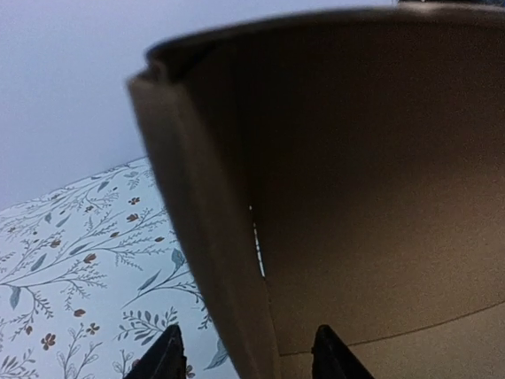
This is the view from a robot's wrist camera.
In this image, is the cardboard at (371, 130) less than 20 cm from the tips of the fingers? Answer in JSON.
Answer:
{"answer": true}
